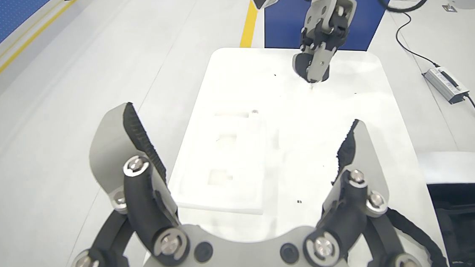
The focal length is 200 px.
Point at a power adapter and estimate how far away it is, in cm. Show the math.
Position in the image: (438, 76)
Endpoints: (431, 68), (463, 100)
Apparent size = √((463 − 431)² + (100 − 68)²) = 45 px
Actual size ≈ 28.3 cm
Depth = focal length × actual size / apparent size = 200 × 28.3 / 45 = 125.8 cm
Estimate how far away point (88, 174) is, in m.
1.12
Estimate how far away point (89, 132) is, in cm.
129.5
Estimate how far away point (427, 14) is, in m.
1.83
